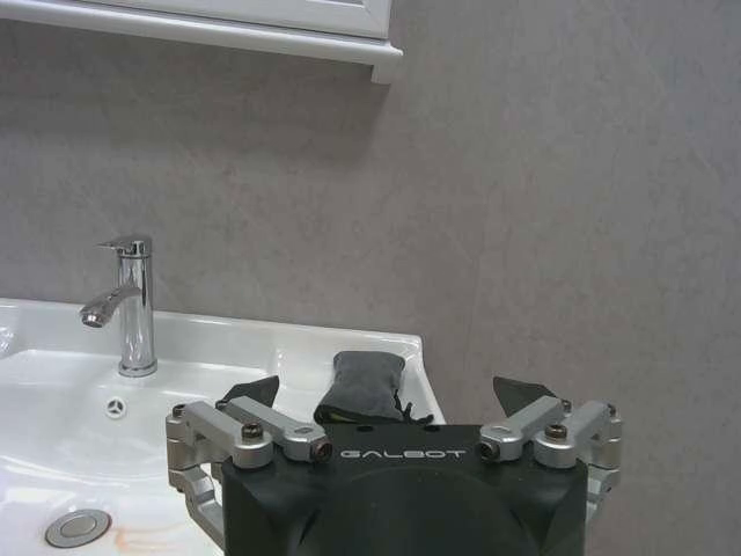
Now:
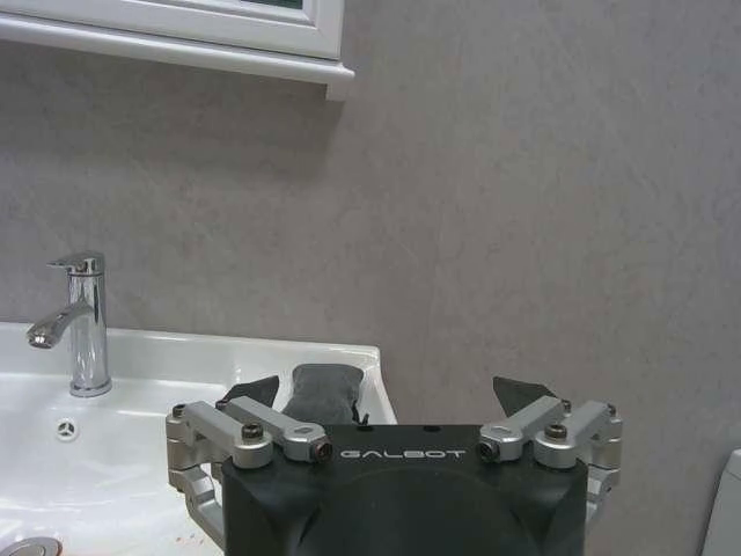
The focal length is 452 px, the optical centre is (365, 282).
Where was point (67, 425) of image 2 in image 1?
[116, 403]
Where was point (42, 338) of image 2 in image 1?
[94, 317]
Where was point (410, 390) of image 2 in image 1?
[451, 381]
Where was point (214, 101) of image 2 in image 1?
[259, 85]
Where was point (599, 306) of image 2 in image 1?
[654, 299]
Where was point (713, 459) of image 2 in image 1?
out of view
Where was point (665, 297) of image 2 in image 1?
[728, 290]
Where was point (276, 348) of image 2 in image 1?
[317, 334]
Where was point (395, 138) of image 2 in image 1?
[441, 121]
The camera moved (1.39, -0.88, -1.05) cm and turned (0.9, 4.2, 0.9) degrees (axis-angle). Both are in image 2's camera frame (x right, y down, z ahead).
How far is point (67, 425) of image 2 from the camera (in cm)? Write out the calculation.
Same point in image 1: (116, 403)
Lens distortion: small
With the camera's turn undone = (116, 403) rotated by (-0.9, -4.2, -0.9) degrees = (72, 421)
Shift in x = 72 - 67 = 5 px, too small to triangulate
Estimated depth: about 54.5 cm
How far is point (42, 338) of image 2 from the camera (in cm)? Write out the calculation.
Same point in image 1: (94, 317)
Lens distortion: small
With the camera's turn undone = (94, 317) rotated by (-0.9, -4.2, -0.9) degrees = (47, 331)
Shift in y = 331 - 338 = -7 px, too small to triangulate
Estimated depth: about 47.0 cm
